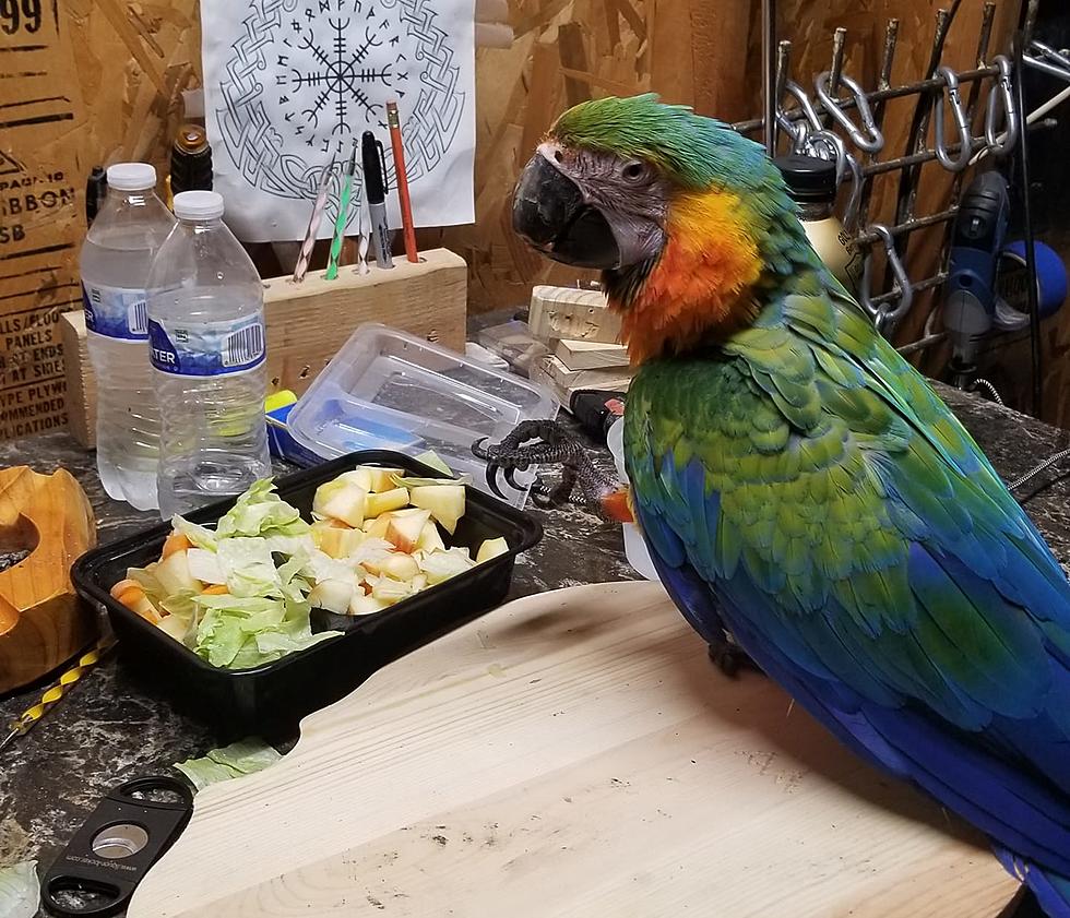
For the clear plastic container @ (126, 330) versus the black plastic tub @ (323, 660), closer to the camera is the black plastic tub.
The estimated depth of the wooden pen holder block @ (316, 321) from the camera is 107.3 cm.
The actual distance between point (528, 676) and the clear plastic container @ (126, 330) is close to 31.2 cm.
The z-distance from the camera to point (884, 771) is 77.4 cm.
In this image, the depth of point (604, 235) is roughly 81.1 cm.
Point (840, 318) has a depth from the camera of 82.7 cm.
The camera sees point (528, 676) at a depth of 83.6 cm.
